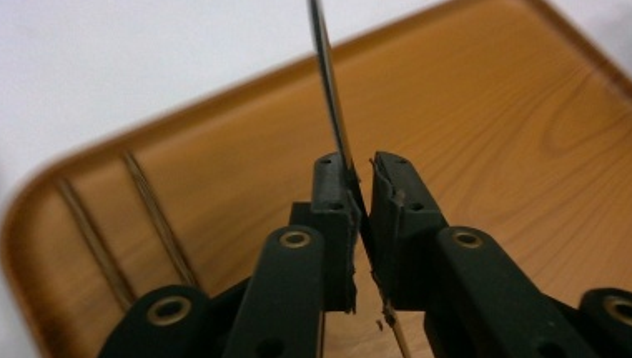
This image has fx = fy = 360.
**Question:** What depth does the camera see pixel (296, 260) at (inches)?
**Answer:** Looks like 2.7 inches.

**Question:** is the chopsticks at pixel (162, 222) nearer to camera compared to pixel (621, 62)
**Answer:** Yes

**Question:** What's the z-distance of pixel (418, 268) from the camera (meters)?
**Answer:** Around 0.079 meters.

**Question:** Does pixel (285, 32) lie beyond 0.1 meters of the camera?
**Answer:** Yes

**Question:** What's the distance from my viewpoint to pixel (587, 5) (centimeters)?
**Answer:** Close to 31.9 centimeters.

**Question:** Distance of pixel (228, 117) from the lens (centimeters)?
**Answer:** About 18.3 centimeters from the camera.

